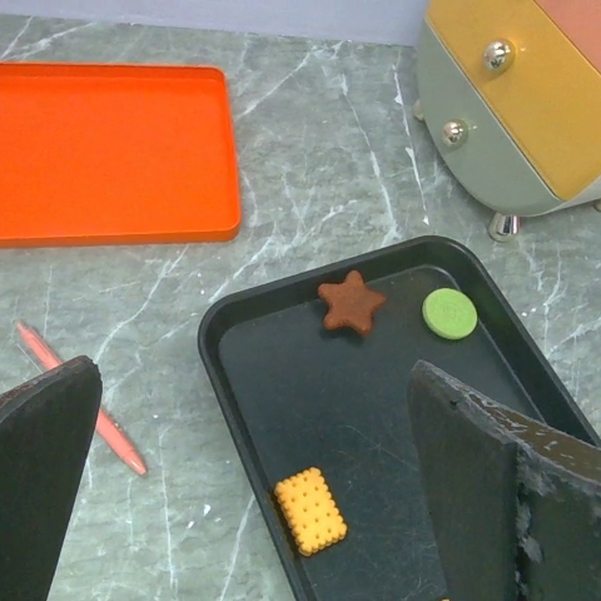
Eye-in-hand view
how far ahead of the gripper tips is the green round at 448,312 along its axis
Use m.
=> About 0.189m, forward only.
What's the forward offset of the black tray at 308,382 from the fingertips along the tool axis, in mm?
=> Around 127mm forward.
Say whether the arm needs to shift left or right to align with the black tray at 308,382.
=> Should be right.
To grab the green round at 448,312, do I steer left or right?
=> Right, that's it.
